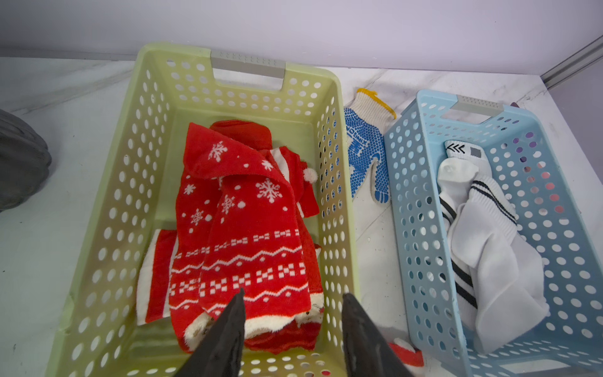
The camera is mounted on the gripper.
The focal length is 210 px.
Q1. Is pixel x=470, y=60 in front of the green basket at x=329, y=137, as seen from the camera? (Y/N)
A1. N

